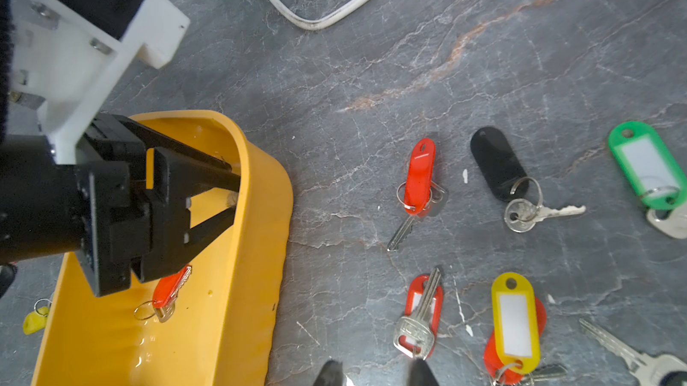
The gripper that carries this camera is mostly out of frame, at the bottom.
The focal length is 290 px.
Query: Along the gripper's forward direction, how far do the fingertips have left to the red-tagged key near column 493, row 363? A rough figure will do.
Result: 46 millimeters.
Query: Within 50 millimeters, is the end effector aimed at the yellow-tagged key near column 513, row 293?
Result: No.
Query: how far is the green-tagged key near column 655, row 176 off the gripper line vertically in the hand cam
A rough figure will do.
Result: Up by 32 millimeters.
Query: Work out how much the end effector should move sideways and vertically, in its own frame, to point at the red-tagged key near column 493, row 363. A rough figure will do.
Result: Right by 66 millimeters / down by 61 millimeters.
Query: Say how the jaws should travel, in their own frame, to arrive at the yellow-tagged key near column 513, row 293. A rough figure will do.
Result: Right by 78 millimeters / down by 29 millimeters / forward by 63 millimeters.
